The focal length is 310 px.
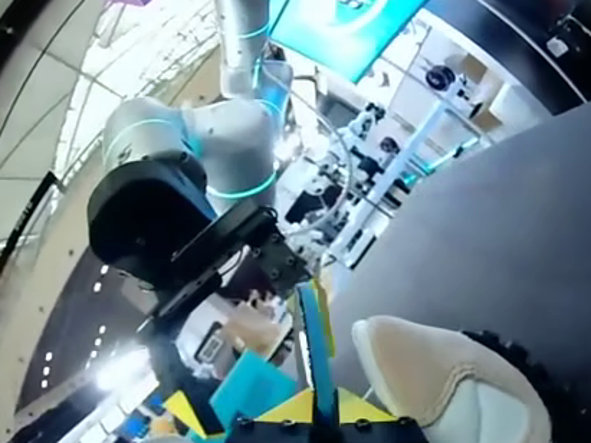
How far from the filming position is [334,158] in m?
2.825

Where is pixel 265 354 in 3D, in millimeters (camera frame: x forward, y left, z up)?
(1955, 224, -909)

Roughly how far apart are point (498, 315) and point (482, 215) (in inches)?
7.46

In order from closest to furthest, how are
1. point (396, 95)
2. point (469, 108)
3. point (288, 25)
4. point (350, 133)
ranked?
point (288, 25)
point (469, 108)
point (350, 133)
point (396, 95)

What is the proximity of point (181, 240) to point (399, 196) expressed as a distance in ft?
10.683

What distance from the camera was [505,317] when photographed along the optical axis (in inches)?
7.24

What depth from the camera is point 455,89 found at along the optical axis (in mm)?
2206

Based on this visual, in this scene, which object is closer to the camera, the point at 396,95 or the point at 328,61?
the point at 328,61

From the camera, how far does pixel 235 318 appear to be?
204.7 cm

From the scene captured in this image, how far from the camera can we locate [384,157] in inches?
130.30

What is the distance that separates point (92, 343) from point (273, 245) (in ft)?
23.340

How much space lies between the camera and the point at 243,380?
53.1 centimetres

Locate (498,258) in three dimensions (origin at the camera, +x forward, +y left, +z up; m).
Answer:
(0.247, -0.196, -0.029)

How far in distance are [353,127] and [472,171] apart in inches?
101.39

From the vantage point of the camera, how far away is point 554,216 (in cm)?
19.5

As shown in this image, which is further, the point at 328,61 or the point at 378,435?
the point at 328,61

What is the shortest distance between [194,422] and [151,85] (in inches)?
237.03

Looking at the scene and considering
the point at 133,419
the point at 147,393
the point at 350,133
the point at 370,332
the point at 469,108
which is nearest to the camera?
the point at 370,332

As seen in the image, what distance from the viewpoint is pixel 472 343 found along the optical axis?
0.276 feet

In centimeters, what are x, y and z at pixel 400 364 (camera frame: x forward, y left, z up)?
(8.0, -3.1, -4.2)

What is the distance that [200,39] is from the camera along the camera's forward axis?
4534mm

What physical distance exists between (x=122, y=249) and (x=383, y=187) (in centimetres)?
236.3
